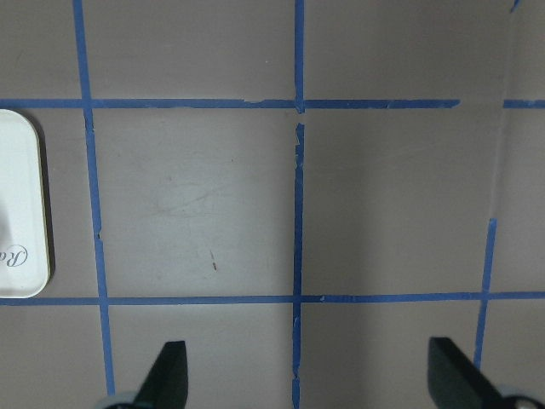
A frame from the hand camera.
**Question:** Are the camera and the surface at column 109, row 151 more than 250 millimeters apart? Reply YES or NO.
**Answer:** YES

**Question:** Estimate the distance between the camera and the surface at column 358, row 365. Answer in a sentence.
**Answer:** The scene depth at the surface at column 358, row 365 is 521 millimeters.

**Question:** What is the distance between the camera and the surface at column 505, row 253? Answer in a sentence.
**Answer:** The range from the camera to the surface at column 505, row 253 is 496 millimeters.

